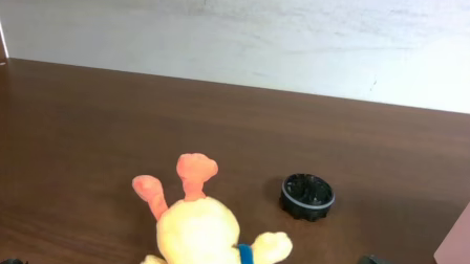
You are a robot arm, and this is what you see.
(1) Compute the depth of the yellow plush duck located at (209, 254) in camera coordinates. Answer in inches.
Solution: 9.7 inches
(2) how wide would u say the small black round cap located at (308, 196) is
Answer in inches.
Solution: 2.0 inches
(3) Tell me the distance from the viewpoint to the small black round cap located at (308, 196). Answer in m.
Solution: 0.354 meters
